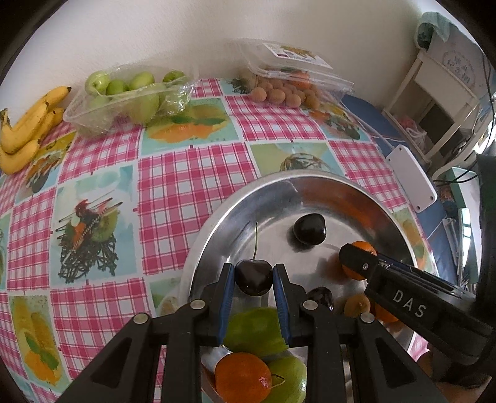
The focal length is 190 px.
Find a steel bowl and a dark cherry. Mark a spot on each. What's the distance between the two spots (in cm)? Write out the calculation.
Steel bowl: at (279, 183), depth ≈ 15.3 cm
Dark cherry: at (253, 276), depth ≈ 11.6 cm
Gap across the image ≈ 6.9 cm
Depth gap = 15.3 - 11.6 = 3.7 cm
Total distance = √(gap across the image² + depth gap²) = √(6.9² + 3.7²) = 7.8 cm
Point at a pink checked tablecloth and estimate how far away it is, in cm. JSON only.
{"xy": [186, 166], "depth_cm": 17.8}
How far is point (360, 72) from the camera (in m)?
0.312
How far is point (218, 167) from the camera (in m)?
0.185
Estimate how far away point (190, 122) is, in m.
0.208
